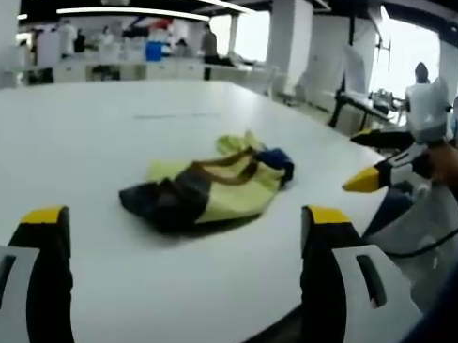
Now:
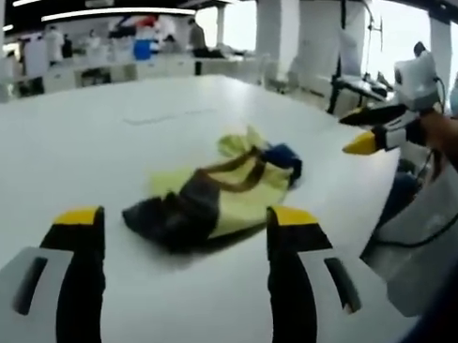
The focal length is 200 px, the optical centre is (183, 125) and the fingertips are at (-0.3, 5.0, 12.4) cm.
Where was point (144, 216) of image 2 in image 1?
[139, 197]
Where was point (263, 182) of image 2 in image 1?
[255, 179]
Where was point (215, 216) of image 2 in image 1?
[204, 202]
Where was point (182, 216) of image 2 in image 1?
[174, 198]
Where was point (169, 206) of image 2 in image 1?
[163, 189]
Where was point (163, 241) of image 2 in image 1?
[153, 219]
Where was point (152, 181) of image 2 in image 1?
[151, 168]
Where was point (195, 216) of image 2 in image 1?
[186, 200]
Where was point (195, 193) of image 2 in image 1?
[189, 181]
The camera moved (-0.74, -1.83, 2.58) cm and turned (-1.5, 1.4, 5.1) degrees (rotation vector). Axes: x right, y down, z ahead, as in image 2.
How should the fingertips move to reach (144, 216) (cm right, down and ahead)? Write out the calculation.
Match in image 1: (139, 197)
Lens distortion: too large to triangulate
Depth by eye ~ 22.0 cm
Right of the camera ~ -4.8 cm
Down from the camera ~ 10.9 cm
From the fingertips = (right, down, depth) - fingertips = (-4.8, 10.9, 22.0) - (-0.3, 5.0, 12.4) = (-4.5, 5.9, 9.6) cm
Between the fingers? no
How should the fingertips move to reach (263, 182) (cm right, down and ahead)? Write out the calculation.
Match in image 1: (255, 179)
Lens distortion: too large to triangulate
Depth by eye ~ 30.0 cm
Right of the camera ~ 13.1 cm
Down from the camera ~ 9.3 cm
From the fingertips = (right, down, depth) - fingertips = (13.1, 9.3, 30.0) - (-0.3, 5.0, 12.4) = (13.4, 4.3, 17.6) cm
Between the fingers? no
